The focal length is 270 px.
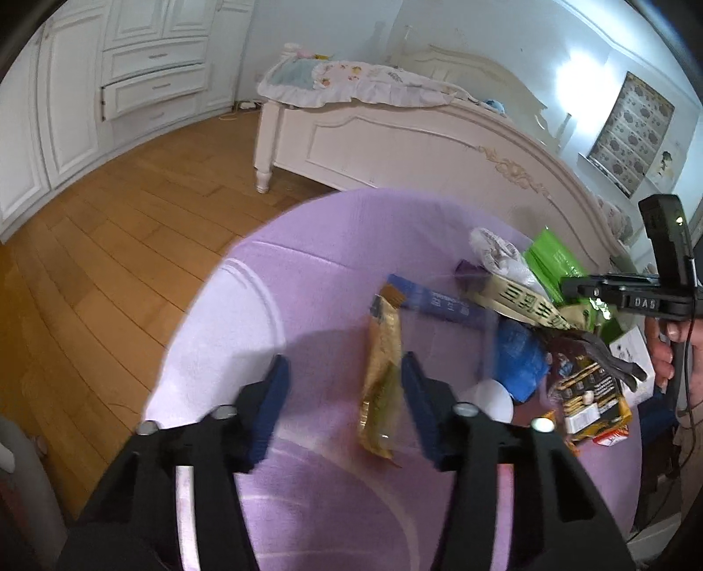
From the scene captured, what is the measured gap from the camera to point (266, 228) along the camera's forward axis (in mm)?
189

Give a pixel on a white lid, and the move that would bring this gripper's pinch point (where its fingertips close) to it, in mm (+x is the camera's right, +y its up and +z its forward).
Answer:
(490, 395), offset (87, -27, 7)

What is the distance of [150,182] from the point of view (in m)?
1.017

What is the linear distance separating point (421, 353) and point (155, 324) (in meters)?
0.760

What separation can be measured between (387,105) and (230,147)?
110.5 cm

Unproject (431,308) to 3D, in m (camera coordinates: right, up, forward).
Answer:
(0.061, -0.011, 0.188)

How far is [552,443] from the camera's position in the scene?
0.054 meters

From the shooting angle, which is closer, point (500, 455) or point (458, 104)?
point (500, 455)

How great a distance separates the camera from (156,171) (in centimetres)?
107.9

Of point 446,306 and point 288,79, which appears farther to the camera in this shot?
point 288,79

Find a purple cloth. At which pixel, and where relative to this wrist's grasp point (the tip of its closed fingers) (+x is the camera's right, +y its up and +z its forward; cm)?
(308,281), offset (-2.4, 4.2, 4.1)

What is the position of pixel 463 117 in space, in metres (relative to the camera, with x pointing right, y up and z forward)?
(0.394, 0.590, 0.708)

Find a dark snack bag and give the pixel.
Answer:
[589,395]

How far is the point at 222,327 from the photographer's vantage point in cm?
13.1

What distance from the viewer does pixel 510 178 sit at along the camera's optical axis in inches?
31.37

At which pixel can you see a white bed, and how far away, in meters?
(418,141), 0.836 meters

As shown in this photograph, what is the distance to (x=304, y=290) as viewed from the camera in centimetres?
16.6

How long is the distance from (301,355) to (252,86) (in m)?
2.656

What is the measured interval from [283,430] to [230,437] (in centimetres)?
4.4

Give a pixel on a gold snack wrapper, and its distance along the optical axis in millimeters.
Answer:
(381, 374), 137 millimeters

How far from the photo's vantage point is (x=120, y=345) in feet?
1.804

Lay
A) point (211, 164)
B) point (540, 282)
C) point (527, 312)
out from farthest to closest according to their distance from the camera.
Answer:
point (211, 164) → point (540, 282) → point (527, 312)

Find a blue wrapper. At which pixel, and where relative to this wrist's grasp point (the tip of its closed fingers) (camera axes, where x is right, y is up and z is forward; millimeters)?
[521,356], offset (116, -7, 18)
